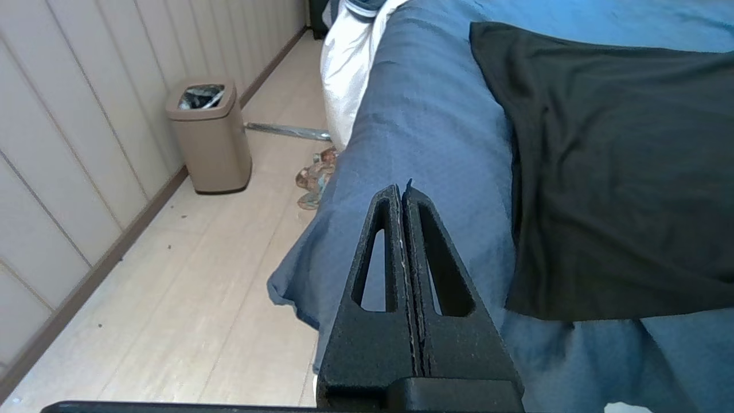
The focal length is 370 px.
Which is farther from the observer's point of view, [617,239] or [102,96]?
[102,96]

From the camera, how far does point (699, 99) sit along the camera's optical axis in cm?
40.9

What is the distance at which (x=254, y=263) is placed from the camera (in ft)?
3.43

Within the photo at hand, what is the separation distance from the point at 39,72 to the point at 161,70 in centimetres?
36.7

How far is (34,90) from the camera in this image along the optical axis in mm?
788

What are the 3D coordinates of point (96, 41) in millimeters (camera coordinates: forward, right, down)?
(897, -646, -411)

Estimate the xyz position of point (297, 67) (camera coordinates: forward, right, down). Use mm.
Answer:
(1846, -330, -712)

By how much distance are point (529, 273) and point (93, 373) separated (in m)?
1.00

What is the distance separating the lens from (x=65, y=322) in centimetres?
94.1

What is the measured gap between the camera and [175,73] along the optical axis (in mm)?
1184

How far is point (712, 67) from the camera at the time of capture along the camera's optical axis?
18.44 inches

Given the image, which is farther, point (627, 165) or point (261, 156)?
point (261, 156)

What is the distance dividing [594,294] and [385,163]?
0.682 ft

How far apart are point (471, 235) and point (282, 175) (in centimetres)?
103.8

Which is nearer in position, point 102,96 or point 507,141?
point 507,141

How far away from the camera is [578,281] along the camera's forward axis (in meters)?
0.30

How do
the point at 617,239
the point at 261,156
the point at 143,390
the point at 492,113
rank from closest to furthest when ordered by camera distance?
the point at 617,239, the point at 492,113, the point at 143,390, the point at 261,156

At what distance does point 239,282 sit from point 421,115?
78.0 centimetres

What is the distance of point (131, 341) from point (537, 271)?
3.179 ft

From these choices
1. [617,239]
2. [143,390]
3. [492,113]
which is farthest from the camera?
[143,390]

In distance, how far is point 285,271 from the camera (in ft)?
1.28

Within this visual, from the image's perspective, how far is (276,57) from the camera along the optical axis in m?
1.87

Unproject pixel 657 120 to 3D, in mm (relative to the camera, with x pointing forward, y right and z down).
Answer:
(378, 300, -94)
